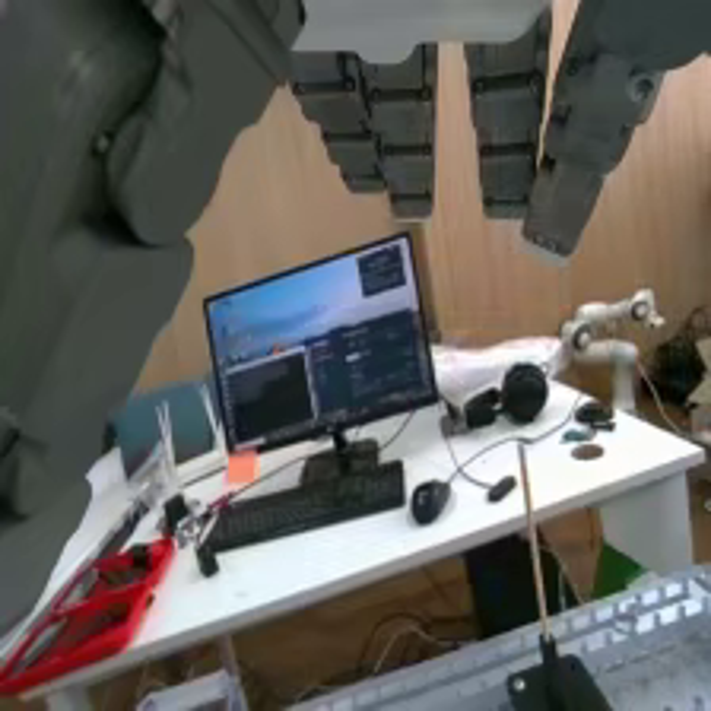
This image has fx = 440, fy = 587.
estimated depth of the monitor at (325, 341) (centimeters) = 107.8
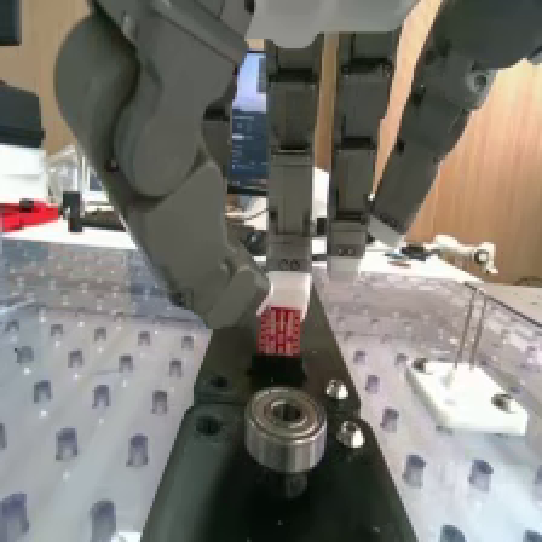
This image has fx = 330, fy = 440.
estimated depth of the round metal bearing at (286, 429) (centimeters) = 9.2
